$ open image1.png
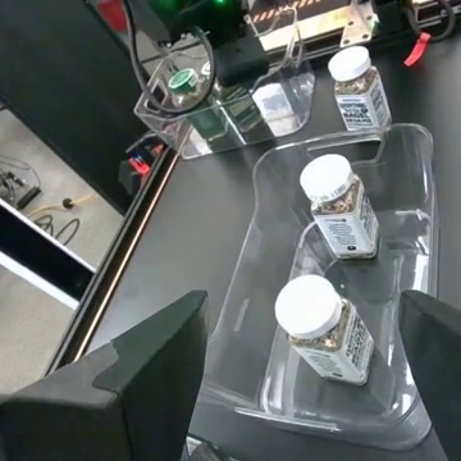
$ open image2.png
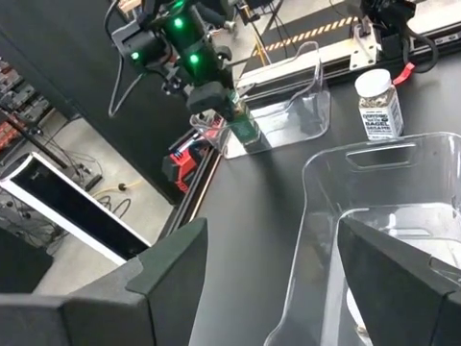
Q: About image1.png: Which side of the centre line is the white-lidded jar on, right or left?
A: right
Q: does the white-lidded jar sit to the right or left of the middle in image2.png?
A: right
